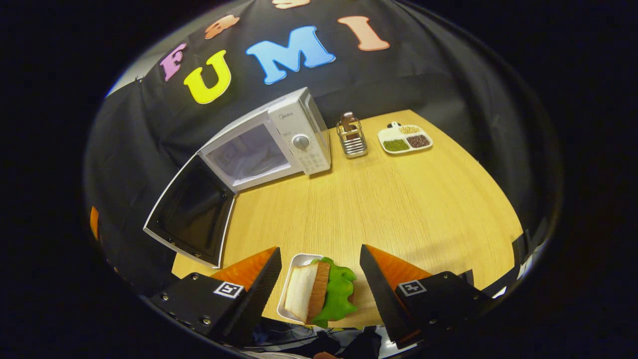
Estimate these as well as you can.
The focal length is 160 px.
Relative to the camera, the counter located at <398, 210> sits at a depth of 287 mm.
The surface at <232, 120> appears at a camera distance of 675 mm.
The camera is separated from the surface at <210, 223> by 376 mm.
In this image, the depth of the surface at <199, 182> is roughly 398 mm.
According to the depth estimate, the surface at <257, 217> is 420 mm from the camera.
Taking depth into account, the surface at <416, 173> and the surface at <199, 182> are 607 mm apart.
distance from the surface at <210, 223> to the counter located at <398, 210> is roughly 489 mm
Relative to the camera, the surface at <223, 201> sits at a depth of 470 mm.
